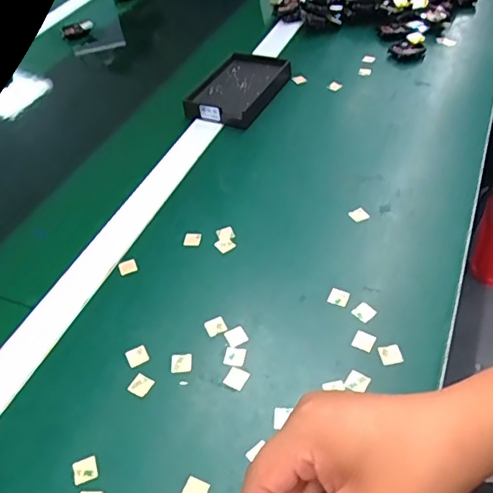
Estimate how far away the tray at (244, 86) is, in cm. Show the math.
Opposite edges: (185, 116), (289, 62)
Actual size ≈ 15.4 cm
Size in the image = √((289 - 185)² + (116 - 62)²) = 117 px
Focal length ≈ 510 px
Distance from the camera = focal length × actual size / size in the image = 510 × 15.4 / 117 = 67.1 cm
